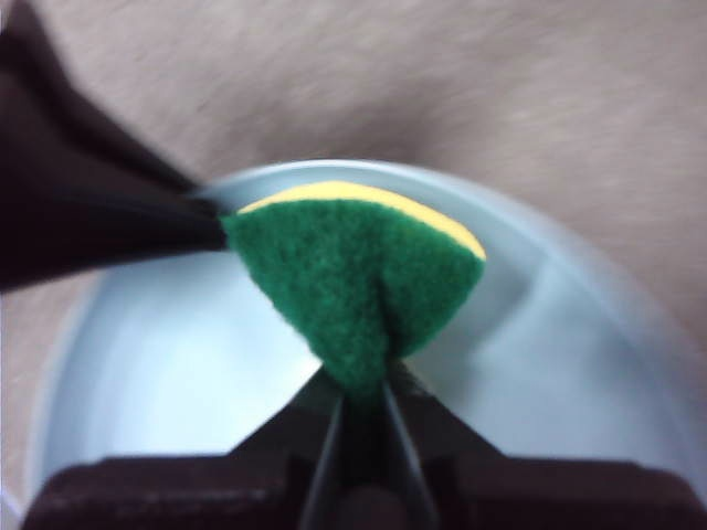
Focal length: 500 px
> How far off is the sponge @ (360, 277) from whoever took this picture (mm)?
About 138 millimetres
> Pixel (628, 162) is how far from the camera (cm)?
About 27.7 centimetres
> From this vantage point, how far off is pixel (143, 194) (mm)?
About 158 millimetres
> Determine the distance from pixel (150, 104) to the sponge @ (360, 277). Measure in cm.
About 27.8 centimetres
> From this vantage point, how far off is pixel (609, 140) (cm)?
About 28.3 centimetres
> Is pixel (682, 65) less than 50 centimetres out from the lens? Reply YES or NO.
YES
